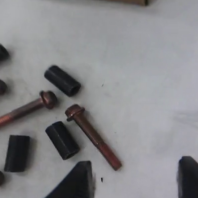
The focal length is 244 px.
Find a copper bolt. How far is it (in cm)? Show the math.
Location: (94, 136)
Opposite edges: (69, 107), (120, 161)
Apparent size = √((120 − 69)² + (161 − 107)²) = 74 px
Actual size ≈ 7.0 cm
Distance from the camera = focal length × actual size / apparent size = 244 × 7.0 / 74 = 23.1 cm
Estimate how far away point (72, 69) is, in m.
0.253
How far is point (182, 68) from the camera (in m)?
0.243
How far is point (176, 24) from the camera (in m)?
0.253
